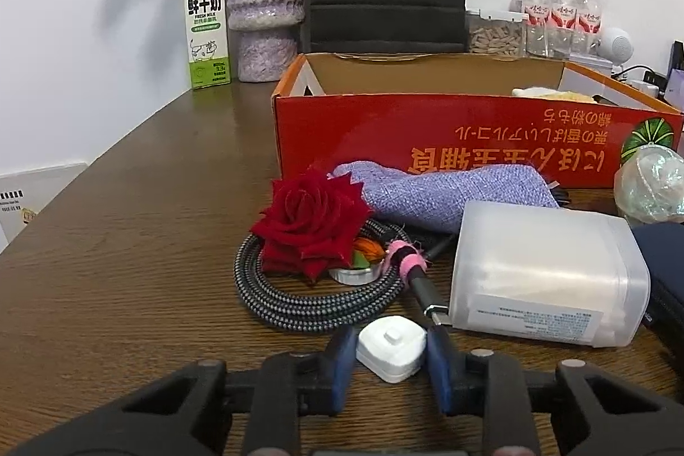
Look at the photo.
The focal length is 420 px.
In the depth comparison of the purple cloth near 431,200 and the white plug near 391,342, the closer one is the white plug.
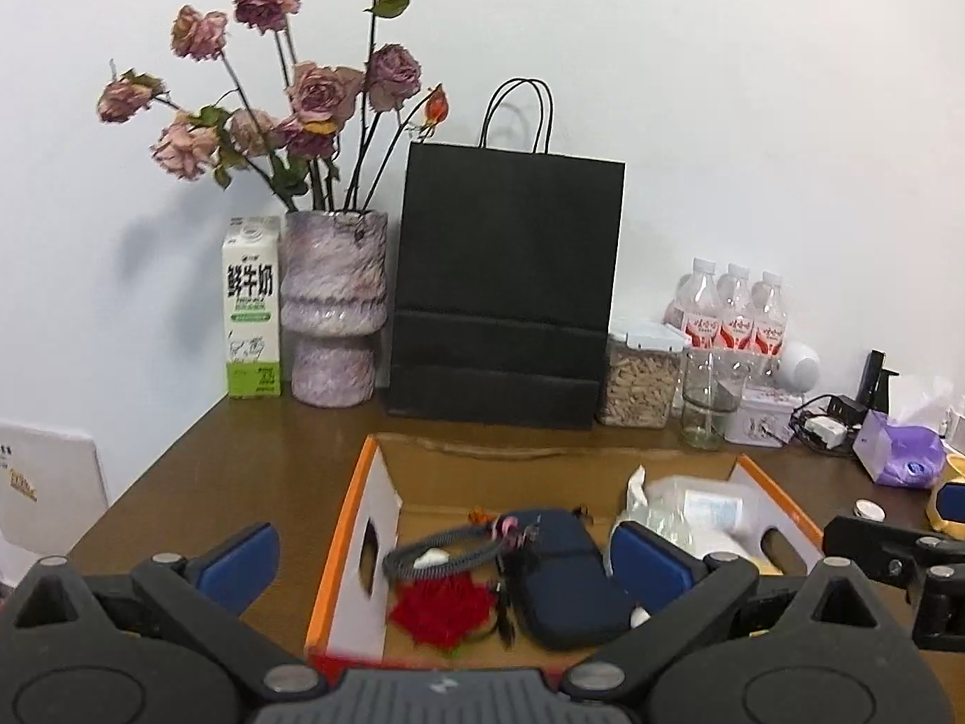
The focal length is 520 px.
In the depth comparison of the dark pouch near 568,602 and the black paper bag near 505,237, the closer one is the dark pouch.
